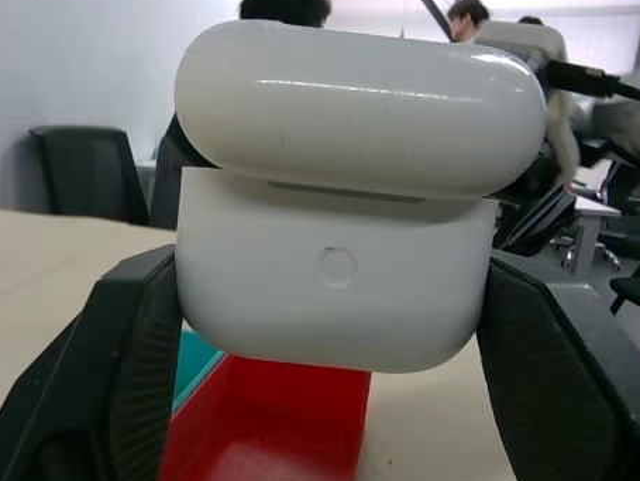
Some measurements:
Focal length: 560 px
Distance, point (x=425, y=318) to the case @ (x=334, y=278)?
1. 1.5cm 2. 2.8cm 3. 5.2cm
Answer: 1. 1.5cm
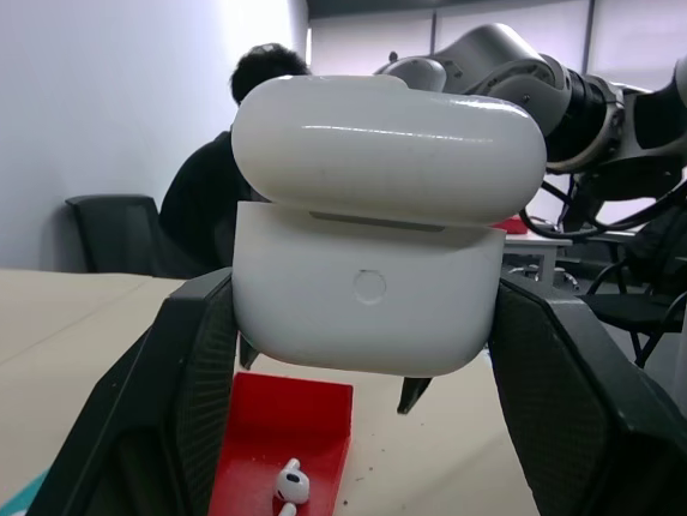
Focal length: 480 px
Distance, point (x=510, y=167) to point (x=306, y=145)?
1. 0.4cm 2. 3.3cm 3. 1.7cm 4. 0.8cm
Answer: 2. 3.3cm
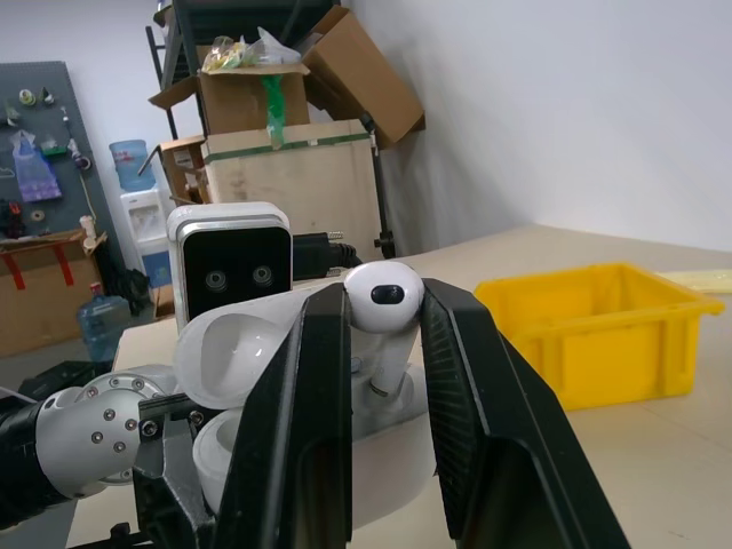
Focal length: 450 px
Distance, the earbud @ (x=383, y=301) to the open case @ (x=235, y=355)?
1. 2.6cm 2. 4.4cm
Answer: 2. 4.4cm
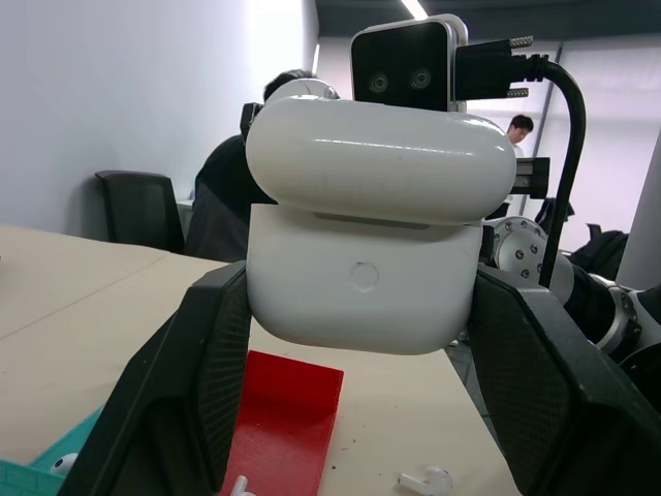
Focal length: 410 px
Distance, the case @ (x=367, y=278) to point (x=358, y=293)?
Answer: 0.4cm
